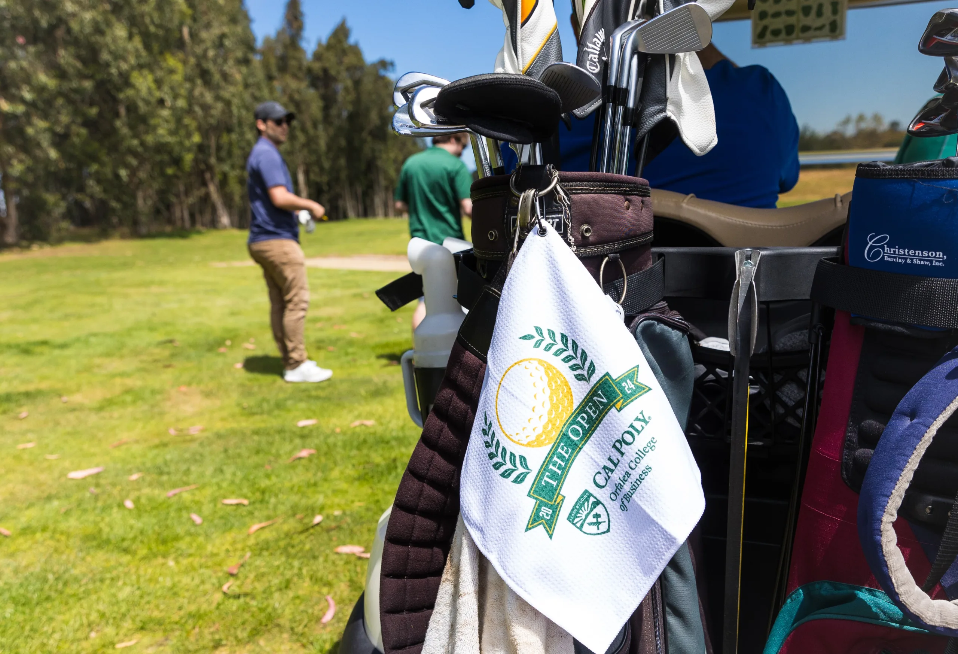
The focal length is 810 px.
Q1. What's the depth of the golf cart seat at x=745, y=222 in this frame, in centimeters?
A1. About 147.2 cm.

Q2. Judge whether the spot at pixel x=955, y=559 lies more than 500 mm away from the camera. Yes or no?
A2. Yes

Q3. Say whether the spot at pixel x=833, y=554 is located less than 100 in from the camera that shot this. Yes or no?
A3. Yes

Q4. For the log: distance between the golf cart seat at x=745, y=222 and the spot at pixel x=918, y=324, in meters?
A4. Somewhere around 0.488 m.

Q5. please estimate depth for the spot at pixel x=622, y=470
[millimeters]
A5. I'd estimate 1040 mm.

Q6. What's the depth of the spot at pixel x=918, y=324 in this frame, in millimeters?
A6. It's 1027 mm away.

